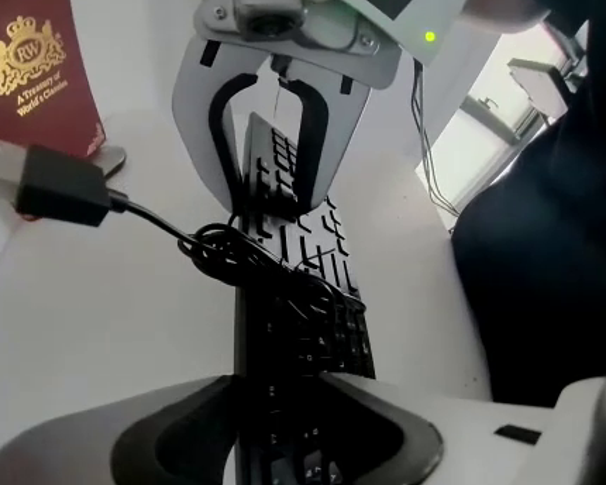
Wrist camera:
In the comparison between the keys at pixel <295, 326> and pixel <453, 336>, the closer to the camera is the keys at pixel <295, 326>.
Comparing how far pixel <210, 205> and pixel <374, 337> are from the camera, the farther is pixel <210, 205>.
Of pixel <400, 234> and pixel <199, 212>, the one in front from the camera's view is pixel <199, 212>.
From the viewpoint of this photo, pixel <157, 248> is 16.9cm away.
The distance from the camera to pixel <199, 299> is 15.6cm.
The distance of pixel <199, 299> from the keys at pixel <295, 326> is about 8.9cm.
